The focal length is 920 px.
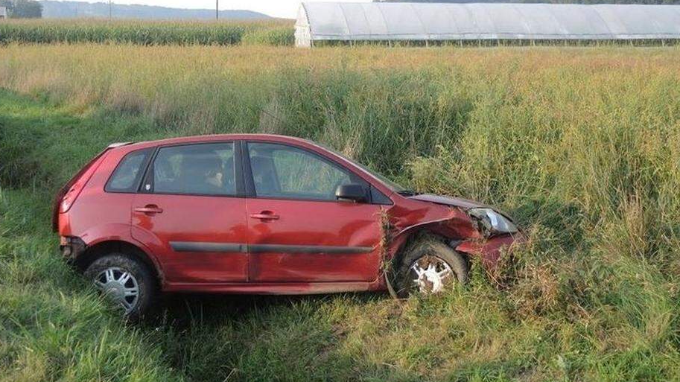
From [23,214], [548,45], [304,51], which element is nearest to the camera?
[23,214]

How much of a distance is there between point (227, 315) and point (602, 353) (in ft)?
11.2

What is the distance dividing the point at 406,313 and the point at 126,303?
233 cm

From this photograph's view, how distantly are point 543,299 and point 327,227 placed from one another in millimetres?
1836

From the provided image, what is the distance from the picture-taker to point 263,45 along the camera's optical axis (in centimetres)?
4042

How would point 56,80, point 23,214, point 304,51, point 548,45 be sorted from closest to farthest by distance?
point 23,214, point 56,80, point 304,51, point 548,45

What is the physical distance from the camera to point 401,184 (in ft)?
35.7

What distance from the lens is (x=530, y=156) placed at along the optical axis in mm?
10355

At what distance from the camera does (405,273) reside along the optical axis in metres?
7.69

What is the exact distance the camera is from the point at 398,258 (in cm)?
770

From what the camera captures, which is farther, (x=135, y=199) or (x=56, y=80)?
(x=56, y=80)

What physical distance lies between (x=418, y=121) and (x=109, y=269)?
5.70m

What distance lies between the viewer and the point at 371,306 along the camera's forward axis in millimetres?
7806

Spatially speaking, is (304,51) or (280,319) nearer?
(280,319)

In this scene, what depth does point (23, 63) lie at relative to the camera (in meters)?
25.1

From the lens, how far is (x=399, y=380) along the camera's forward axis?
261 inches

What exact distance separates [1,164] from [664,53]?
54.2 ft

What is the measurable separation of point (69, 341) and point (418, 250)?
3110mm

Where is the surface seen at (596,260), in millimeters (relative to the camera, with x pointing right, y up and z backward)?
(2173, -592, -7755)

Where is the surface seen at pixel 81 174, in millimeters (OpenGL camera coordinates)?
(-2268, 144, -8058)

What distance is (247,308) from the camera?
8.33 metres

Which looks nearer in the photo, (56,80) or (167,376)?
(167,376)

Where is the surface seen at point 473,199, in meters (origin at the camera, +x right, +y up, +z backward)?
(1.45, -0.09, -9.98)
